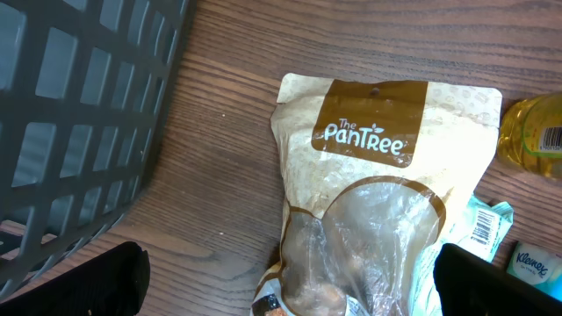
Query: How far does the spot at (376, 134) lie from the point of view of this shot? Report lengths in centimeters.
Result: The depth is 19.4 centimeters.
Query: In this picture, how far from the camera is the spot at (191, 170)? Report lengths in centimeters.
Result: It's 25.5 centimeters away.
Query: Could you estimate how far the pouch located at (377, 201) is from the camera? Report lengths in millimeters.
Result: Its depth is about 191 millimeters.
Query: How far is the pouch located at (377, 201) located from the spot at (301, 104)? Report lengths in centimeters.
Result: It's about 9.1 centimeters.
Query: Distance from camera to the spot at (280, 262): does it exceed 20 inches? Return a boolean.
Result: False
